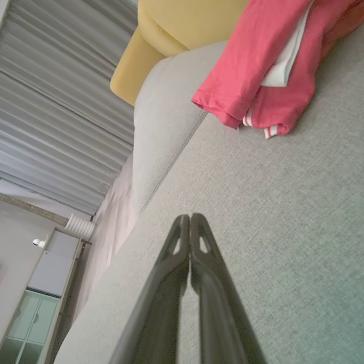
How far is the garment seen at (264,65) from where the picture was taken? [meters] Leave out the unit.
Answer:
0.206
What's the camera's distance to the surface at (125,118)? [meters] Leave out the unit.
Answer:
3.753
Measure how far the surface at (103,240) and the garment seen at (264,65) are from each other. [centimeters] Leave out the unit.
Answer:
279.2
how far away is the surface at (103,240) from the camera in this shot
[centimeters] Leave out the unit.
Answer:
272.9
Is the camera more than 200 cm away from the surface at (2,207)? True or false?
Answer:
True
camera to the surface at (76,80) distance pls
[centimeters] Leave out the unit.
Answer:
345.6
